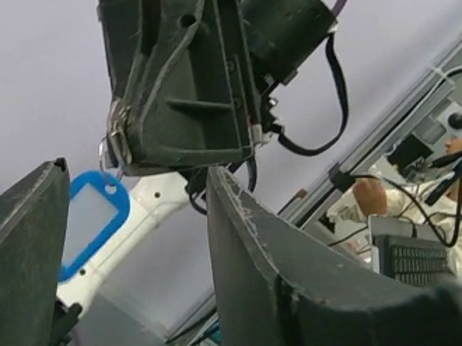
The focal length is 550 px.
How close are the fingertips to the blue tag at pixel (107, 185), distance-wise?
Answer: 32 millimeters, roughly.
